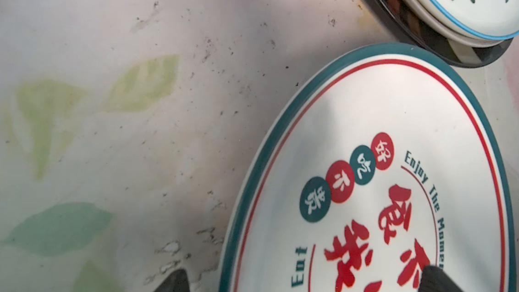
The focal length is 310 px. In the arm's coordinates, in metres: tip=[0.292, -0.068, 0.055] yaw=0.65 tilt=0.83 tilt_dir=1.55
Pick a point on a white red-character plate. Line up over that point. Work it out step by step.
White red-character plate: at (375, 193)
Spot straight below the gripper: (264, 260)
Offset right in the image ≈ 0.068 m
Offset up in the image ≈ 0.016 m
Image right, in the arm's axes = (cos(yaw), sin(yaw)) = (cos(0.65), sin(0.65)) = (0.796, 0.605)
Image up, in the arm's axes = (-sin(yaw), cos(yaw)) = (-0.605, 0.796)
Move = offset right · image right + offset up · image up = 0.068 · (0.796, 0.605) + 0.016 · (-0.605, 0.796) = (0.044, 0.054) m
Target = tip + move = (0.292, -0.068) + (0.044, 0.054) = (0.336, -0.014) m
Length of the move = √(0.044² + 0.054²) = 0.070 m
Already lined up (within 0.02 m)? 0.070 ≥ 0.02, so no
